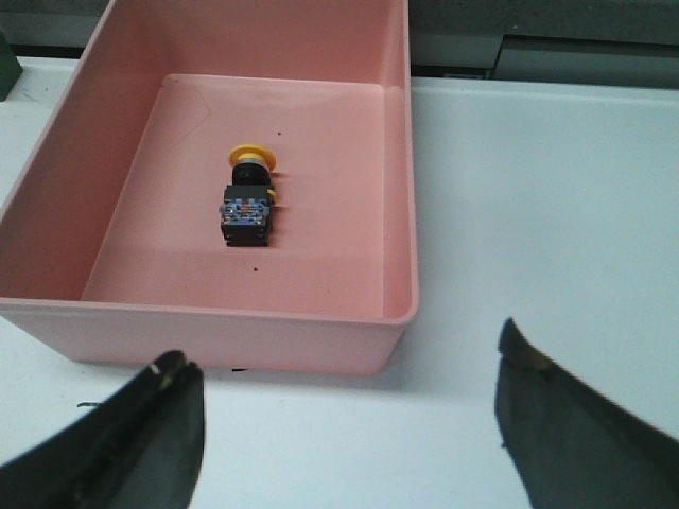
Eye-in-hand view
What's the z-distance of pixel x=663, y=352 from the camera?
Approximately 37.0 cm

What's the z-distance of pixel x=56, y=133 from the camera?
Approximately 34.6 cm

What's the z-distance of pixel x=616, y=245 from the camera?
Approximately 41.9 cm

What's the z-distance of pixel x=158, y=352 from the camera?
Approximately 32.9 cm

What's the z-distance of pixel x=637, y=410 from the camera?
Approximately 34.8 cm

